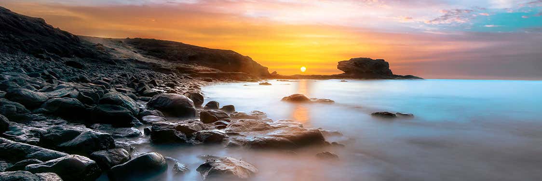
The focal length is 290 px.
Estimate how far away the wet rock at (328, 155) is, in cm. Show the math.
Edges: (315, 154), (338, 155)
Physical span ≈ 33.2 cm
Span in the image = √((338 − 315)² + (155 − 154)²) = 23 px
Distance from the camera = focal length × physical span ÷ span in the image = 290 × 33.2 ÷ 23 = 418.6 cm
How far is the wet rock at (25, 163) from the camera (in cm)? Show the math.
Edges: (5, 171), (39, 160)
Physical span ≈ 33.2 cm
Span in the image = √((39 − 5)² + (171 − 160)²) = 36 px
Distance from the camera = focal length × physical span ÷ span in the image = 290 × 33.2 ÷ 36 = 267.4 cm
